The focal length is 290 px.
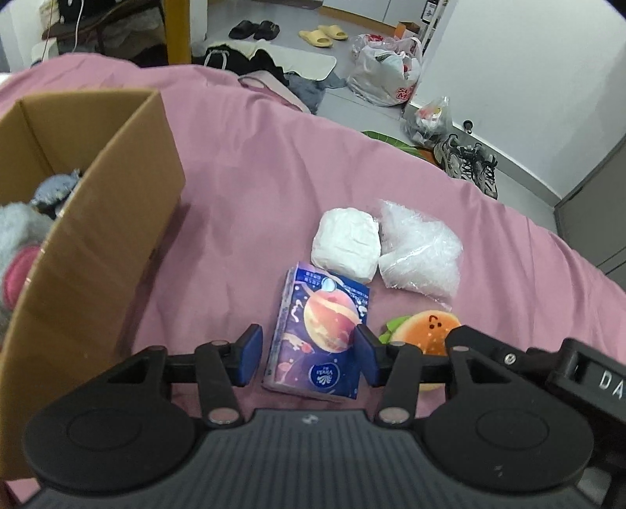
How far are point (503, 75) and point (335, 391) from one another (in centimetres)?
117.0

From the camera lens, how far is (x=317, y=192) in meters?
0.209

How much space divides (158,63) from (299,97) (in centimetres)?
55.9

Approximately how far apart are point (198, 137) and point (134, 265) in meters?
0.133

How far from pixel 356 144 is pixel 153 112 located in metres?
0.176

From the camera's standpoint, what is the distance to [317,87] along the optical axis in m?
1.026

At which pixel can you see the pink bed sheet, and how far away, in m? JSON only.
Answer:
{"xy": [243, 188], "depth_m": 0.200}

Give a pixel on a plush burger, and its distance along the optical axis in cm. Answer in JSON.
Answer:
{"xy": [428, 327], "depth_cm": 15.4}

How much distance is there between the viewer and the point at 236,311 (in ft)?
0.522

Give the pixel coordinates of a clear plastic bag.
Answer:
[418, 255]

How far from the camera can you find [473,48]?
0.691 meters

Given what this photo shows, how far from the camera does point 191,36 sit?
1.047m

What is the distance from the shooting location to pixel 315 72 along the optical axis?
1084 mm

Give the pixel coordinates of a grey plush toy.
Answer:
(15, 243)

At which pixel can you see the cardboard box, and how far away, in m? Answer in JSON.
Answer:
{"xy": [105, 219], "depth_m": 0.102}

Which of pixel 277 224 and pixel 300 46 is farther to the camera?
pixel 300 46

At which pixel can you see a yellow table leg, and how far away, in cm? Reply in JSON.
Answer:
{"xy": [178, 31], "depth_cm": 55.8}

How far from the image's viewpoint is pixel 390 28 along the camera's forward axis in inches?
60.27

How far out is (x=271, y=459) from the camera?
0.046 m

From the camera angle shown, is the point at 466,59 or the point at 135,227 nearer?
the point at 135,227

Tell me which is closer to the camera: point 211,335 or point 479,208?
point 211,335

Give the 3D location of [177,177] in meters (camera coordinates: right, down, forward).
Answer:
(-0.081, -0.052, 0.161)

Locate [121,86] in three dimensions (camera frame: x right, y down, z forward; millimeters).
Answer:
(-204, -190, 224)
